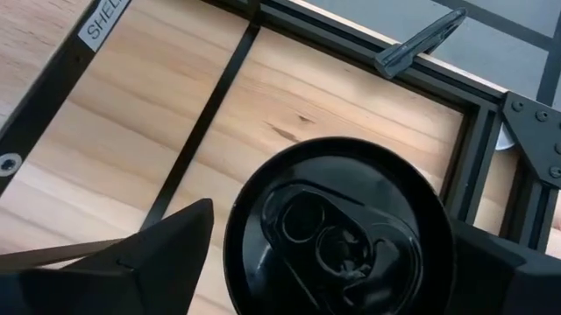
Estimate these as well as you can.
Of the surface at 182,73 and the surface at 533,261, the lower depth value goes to the surface at 533,261.
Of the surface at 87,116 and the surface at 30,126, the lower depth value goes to the surface at 30,126.
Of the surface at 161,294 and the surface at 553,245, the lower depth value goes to the surface at 161,294.
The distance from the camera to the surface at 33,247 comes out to 8.1 inches.
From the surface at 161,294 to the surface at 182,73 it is 8.3 inches.
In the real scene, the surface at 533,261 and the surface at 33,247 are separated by 11.0 inches, point to point.
